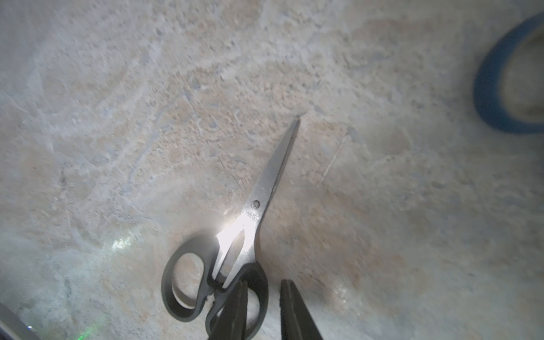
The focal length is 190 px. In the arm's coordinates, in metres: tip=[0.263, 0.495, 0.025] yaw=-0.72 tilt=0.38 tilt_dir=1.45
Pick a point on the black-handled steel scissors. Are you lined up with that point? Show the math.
Black-handled steel scissors: pixel (210, 247)
Going straight down, the gripper lands at: (266, 285)
Gap right in the picture ~ -0.029 m
Gap up in the picture ~ 0.016 m
Picture right, in the arm's axes = (cos(yaw), sin(yaw)) = (cos(-0.72), sin(-0.72)) = (0.752, -0.659)
Picture up, in the arm's axes = (-sin(yaw), cos(yaw)) = (0.659, 0.752)
Move = gap right * picture right + gap up * picture up = -0.029 * (0.752, -0.659) + 0.016 * (0.659, 0.752) = (-0.011, 0.031) m
Target = tip + move = (0.263, 0.495) + (-0.011, 0.031) = (0.252, 0.526) m
Distance to move = sqrt((-0.011)**2 + 0.031**2) = 0.033 m
Lined up (within 0.02 m)? 0.033 >= 0.02, so no
